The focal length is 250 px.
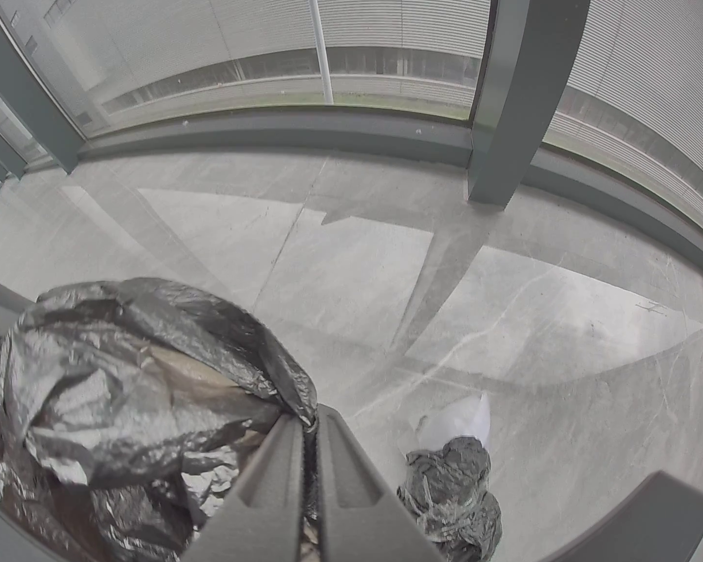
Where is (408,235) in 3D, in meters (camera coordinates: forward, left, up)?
(0.360, -0.082, 0.064)

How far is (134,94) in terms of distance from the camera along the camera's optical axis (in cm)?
44.5

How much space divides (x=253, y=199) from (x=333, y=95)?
0.882 ft

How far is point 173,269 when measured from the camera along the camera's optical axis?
0.357m

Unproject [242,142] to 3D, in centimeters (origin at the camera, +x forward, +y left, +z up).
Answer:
(48.9, 23.6, 31.4)

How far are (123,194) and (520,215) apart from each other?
2.871 ft

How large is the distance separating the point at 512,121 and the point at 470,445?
0.348 metres

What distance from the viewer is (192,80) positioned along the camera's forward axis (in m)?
0.419

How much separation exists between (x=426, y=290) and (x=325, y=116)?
1.284 ft

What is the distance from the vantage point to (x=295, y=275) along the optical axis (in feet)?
1.116

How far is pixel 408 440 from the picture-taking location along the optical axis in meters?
0.244

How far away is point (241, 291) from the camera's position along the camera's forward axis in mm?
333

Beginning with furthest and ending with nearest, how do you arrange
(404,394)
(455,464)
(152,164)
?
(152,164)
(404,394)
(455,464)

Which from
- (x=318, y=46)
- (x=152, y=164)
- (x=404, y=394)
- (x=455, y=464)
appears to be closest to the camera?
(x=455, y=464)

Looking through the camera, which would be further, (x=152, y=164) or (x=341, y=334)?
(x=152, y=164)

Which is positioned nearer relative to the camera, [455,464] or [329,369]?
[455,464]

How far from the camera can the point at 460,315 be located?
0.304m

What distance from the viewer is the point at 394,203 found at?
1.273 ft

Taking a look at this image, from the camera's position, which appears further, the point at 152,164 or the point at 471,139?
the point at 152,164

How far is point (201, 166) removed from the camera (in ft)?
1.575

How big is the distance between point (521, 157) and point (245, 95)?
1.813 ft

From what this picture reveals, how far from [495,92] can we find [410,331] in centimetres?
33.5

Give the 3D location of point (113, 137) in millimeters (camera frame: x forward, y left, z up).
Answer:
(566, 816, 519)
